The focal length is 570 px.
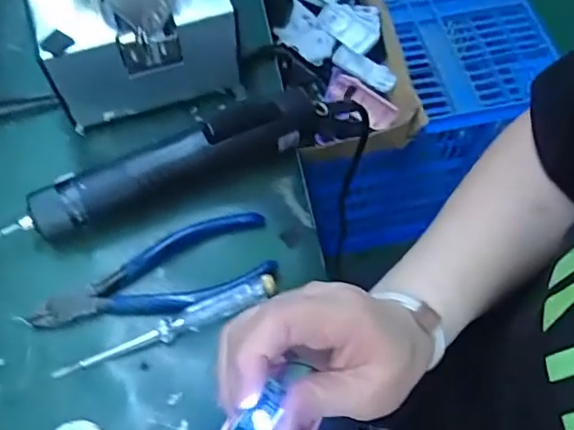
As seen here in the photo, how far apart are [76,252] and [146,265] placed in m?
0.051

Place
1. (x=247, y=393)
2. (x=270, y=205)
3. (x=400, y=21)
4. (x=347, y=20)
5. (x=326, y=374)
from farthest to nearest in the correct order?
1. (x=400, y=21)
2. (x=347, y=20)
3. (x=270, y=205)
4. (x=326, y=374)
5. (x=247, y=393)

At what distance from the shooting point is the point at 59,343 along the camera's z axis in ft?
1.138

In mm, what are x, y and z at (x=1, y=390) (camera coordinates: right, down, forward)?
(-167, 102, 335)

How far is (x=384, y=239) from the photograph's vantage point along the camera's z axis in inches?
47.36

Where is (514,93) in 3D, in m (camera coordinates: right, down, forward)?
(0.348, -0.186, 0.878)

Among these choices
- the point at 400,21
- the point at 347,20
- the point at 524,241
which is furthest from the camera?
the point at 400,21

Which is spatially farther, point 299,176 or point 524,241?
point 299,176

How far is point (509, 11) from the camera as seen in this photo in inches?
37.43

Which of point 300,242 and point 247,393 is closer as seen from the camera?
point 247,393

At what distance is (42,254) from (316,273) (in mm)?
179

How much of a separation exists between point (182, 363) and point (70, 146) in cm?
17.7

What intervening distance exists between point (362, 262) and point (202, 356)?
92.1 centimetres

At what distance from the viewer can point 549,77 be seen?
0.385 metres

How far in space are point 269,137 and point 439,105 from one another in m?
0.550

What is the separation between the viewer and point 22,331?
1.136 feet

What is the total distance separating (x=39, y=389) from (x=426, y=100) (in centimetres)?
69.8

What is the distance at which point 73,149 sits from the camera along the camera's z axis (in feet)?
1.341

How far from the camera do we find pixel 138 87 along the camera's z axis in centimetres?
40.2

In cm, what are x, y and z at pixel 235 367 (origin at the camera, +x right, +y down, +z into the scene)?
(-2.3, 6.8, 25.6)

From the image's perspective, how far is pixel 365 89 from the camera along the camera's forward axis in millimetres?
778

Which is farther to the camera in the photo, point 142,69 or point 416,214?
point 416,214

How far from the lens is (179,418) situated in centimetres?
33.5
